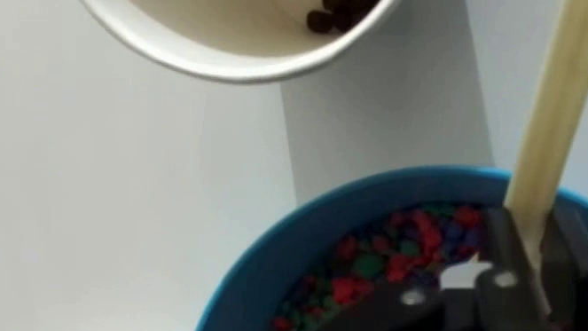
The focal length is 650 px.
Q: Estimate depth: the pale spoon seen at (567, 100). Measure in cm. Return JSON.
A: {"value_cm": 13.6}
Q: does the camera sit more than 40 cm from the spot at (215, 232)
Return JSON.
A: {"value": false}
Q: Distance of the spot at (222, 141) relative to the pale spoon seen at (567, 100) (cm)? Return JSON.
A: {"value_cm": 16.3}
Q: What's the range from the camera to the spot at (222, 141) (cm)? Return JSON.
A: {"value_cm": 27.3}
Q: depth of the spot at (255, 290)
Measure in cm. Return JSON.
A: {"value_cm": 22.1}
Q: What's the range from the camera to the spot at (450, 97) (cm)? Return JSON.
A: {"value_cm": 24.6}
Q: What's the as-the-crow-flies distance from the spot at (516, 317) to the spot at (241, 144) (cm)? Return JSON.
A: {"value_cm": 17.8}
